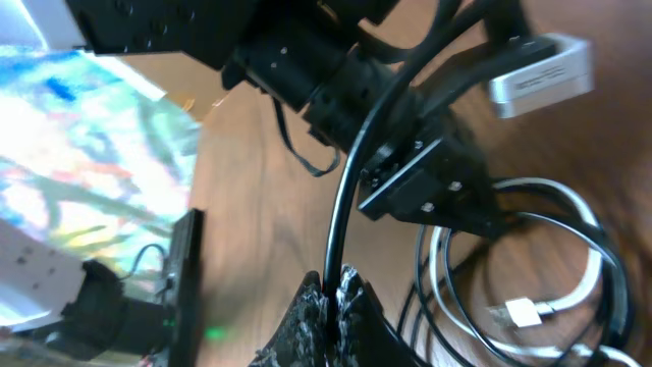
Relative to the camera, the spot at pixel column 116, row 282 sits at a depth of 38.6 cm.
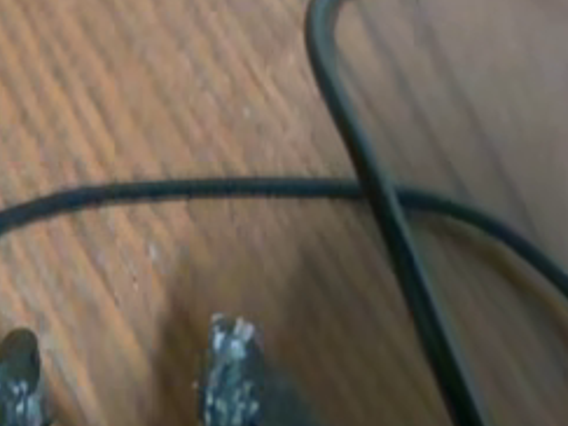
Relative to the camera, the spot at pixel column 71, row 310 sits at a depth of 15.5 cm.
